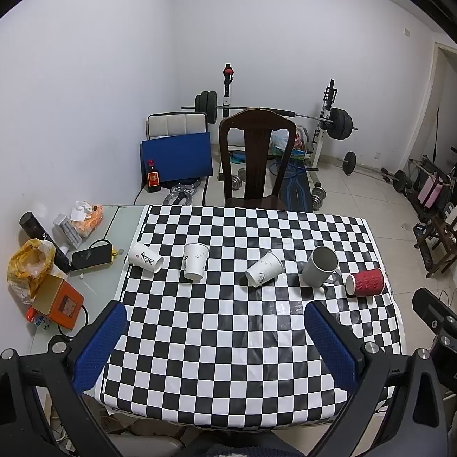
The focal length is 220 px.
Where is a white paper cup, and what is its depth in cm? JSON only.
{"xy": [268, 267], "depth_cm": 54.2}
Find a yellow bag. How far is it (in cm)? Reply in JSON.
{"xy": [31, 262], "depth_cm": 41.4}
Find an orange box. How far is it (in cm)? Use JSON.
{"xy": [57, 298], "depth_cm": 42.3}
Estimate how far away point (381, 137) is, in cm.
182.3
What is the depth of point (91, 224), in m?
0.677
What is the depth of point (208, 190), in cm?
142.5
